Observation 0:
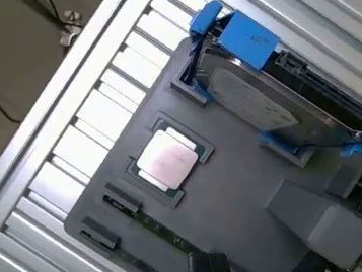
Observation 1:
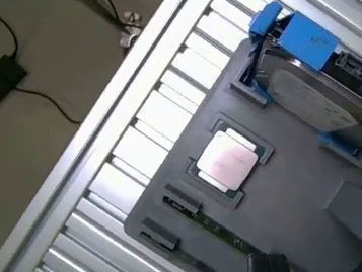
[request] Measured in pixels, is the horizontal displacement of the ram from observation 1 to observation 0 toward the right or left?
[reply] left
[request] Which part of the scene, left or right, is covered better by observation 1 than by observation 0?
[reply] left
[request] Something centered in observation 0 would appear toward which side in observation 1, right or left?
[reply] right
